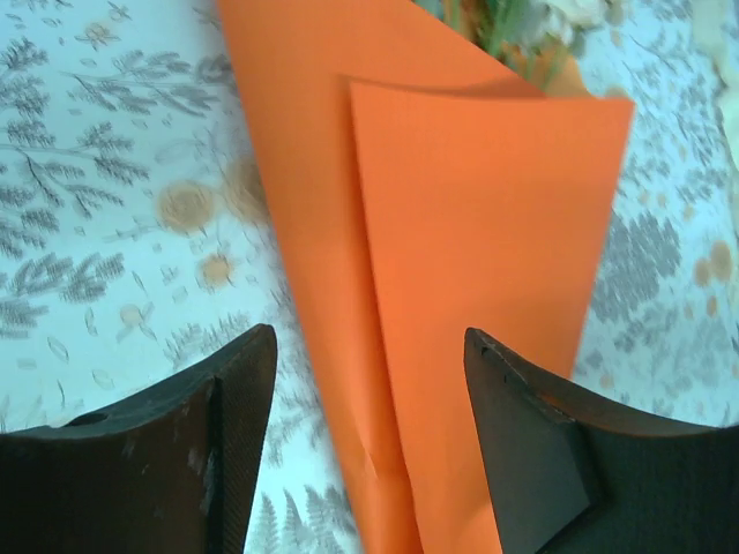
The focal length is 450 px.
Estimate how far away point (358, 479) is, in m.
0.257
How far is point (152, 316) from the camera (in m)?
0.237
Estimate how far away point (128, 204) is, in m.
0.235
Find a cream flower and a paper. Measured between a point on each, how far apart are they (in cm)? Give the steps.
Cream flower: at (186, 204), depth ≈ 24.8 cm
Paper: at (298, 52), depth ≈ 23.1 cm
Offset across the image ≈ 9.9 cm
Depth offset = 24.8 - 23.1 = 1.7 cm
Distance = √(offset across the image² + depth offset²) = √(9.9² + 1.7²) = 10.0 cm
